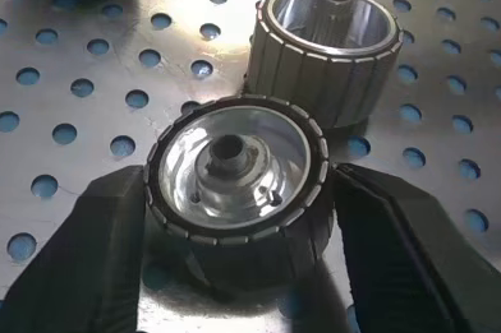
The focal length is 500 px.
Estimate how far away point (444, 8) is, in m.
0.165
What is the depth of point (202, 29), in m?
0.149
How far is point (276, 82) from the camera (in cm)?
12.4
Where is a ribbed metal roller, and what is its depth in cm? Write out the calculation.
Pixel: (237, 174)
Edges: (228, 97), (250, 288)
Apparent size = sqrt((250 - 228)^2 + (288 - 97)^2) = 192 px
True size ≈ 4.1 cm
Distance from the camera = focal length * true size / apparent size = 500 * 4.1 / 192 = 10.7 cm
